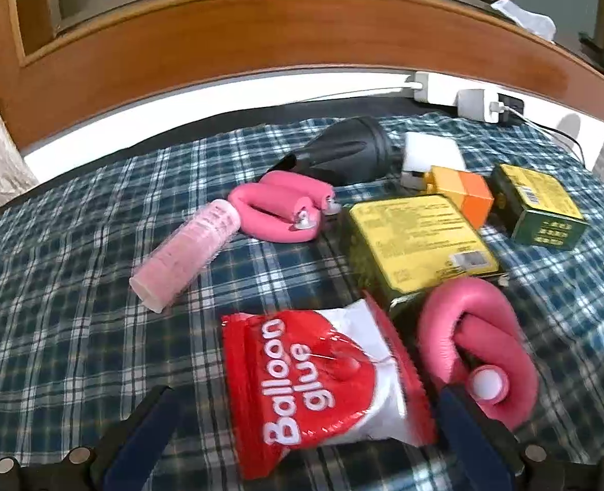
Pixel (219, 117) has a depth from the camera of 34 centimetres.
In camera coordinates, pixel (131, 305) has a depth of 16 centimetres.
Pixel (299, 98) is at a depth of 37 centimetres.
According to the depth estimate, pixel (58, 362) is 13 centimetres from the camera.
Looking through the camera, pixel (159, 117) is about 33 centimetres away.
